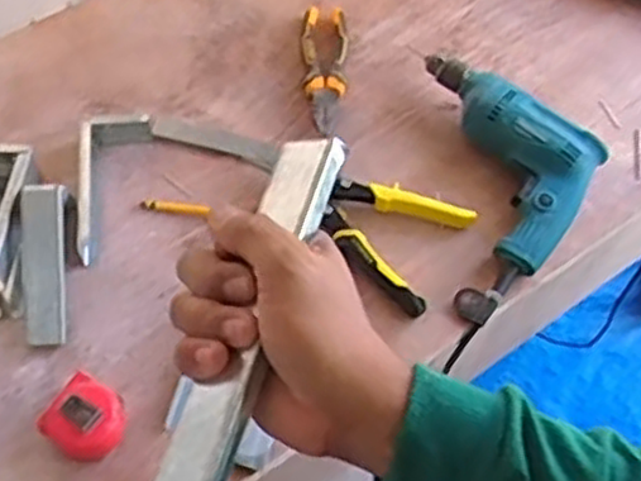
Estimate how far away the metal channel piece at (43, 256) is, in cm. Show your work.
Edges: (43, 184), (42, 347)
Actual size across the view: about 15.6 cm
Size in pixels = sqrt((43 - 42)^2 + (347 - 184)^2) = 163 px
Focal length: about 880 px
Depth = focal length * actual size / size in pixels = 880 * 15.6 / 163 = 84.2 cm
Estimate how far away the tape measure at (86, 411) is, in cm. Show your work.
Edges: (112, 389), (60, 453)
Actual size across the view: about 7.2 cm
Size in pixels = sqrt((112 - 60)^2 + (453 - 389)^2) = 82 px
Depth = focal length * actual size / size in pixels = 880 * 7.2 / 82 = 77.3 cm
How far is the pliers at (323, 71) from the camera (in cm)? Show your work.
Edges: (323, 9), (323, 136)
Actual size across the view: about 14.4 cm
Size in pixels = 136 - 9 = 127 px
Depth = focal length * actual size / size in pixels = 880 * 14.4 / 127 = 99.8 cm
